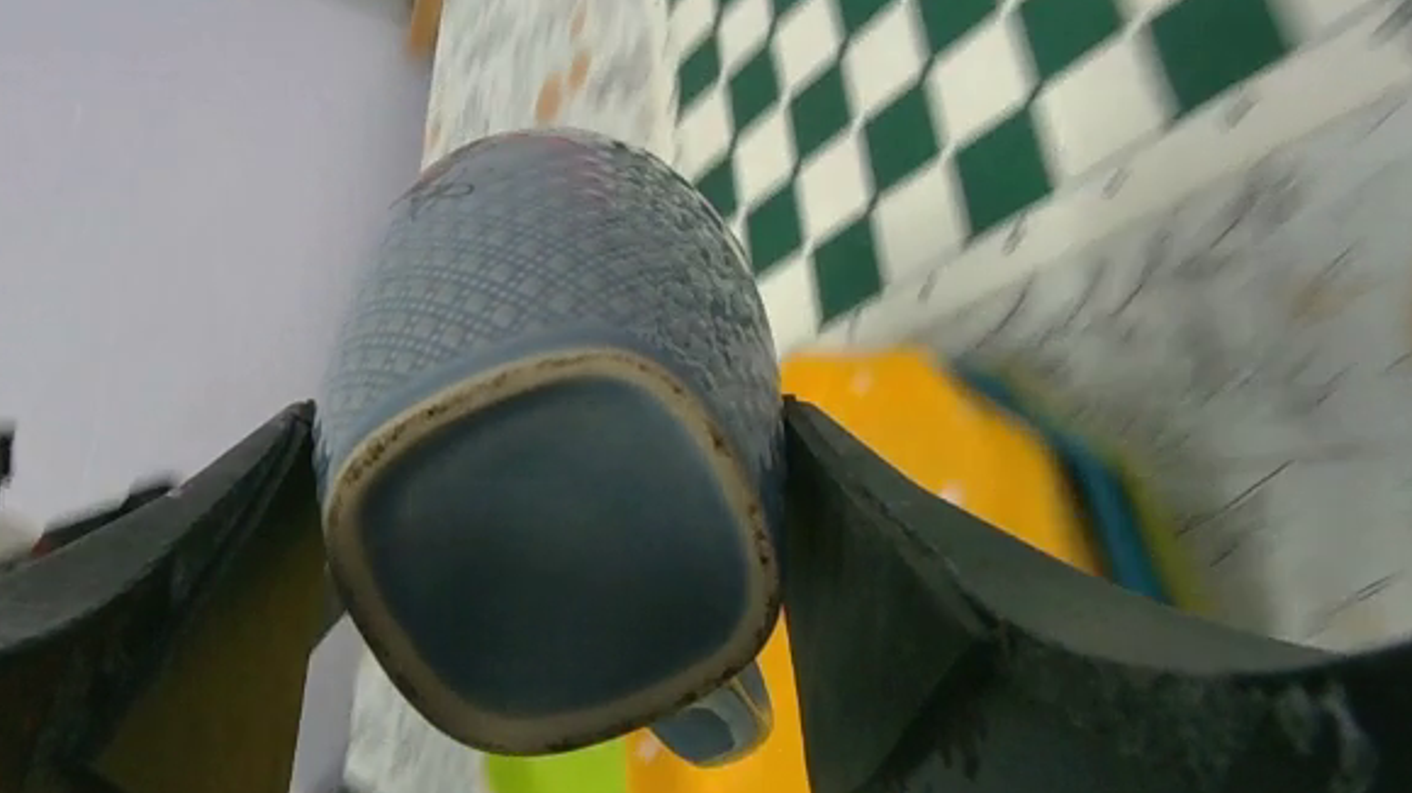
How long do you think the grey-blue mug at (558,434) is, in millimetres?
73 mm
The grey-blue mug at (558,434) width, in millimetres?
49 mm
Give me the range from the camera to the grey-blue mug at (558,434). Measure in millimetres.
101 mm
